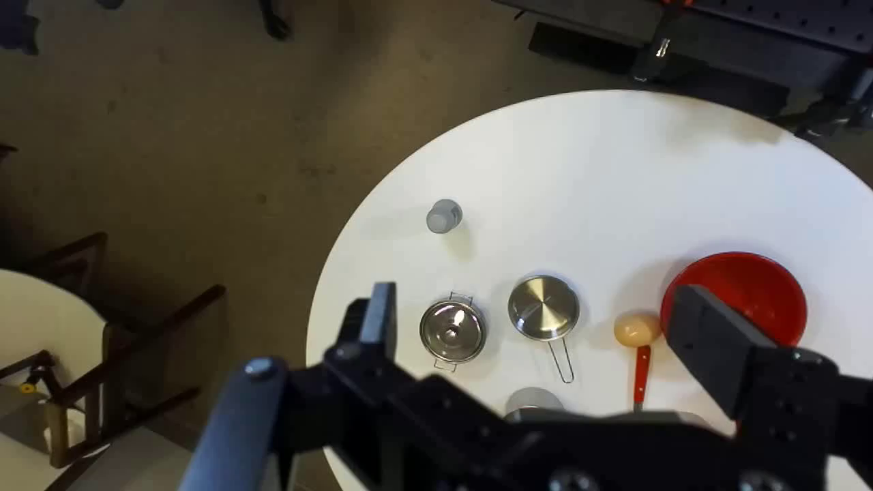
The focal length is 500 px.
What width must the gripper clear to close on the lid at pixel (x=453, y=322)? 0.100 meters
